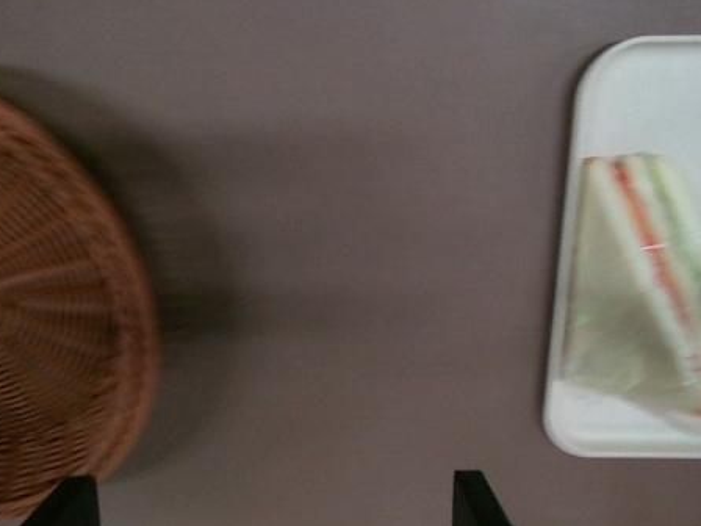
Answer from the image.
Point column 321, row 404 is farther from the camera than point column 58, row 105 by 55 mm.
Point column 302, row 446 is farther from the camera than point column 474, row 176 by 65 mm.
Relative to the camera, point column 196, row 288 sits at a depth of 396 mm.
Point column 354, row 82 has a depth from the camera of 352 mm.
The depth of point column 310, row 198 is 374 mm.
